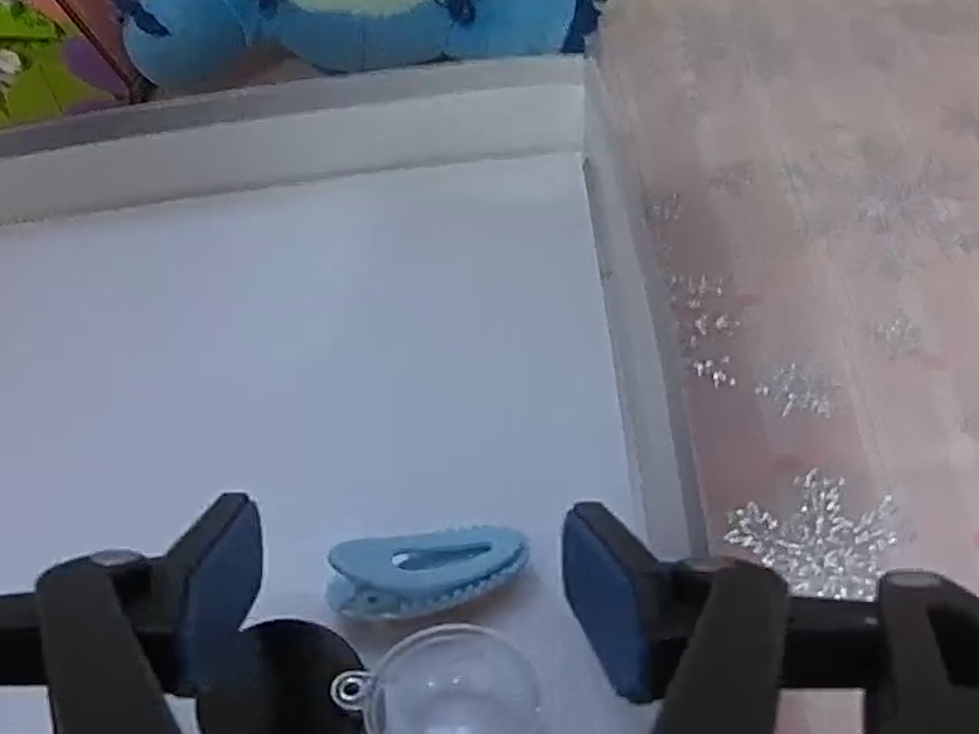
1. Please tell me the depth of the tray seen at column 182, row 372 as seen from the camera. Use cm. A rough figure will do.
The tray seen at column 182, row 372 has a depth from the camera of 24 cm.
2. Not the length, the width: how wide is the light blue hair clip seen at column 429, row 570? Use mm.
For the light blue hair clip seen at column 429, row 570, the width is 16 mm.
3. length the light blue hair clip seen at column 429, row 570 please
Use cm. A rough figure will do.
The overall length of the light blue hair clip seen at column 429, row 570 works out to 4 cm.
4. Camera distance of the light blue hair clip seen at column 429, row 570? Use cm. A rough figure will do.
Measured from the camera, the light blue hair clip seen at column 429, row 570 is 17 cm away.
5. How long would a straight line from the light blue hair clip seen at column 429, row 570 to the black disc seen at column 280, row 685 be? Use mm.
Going straight from the light blue hair clip seen at column 429, row 570 to the black disc seen at column 280, row 685 covers 36 mm.
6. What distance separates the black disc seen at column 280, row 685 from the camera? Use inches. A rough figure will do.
In this image, the depth of the black disc seen at column 280, row 685 is roughly 6 in.
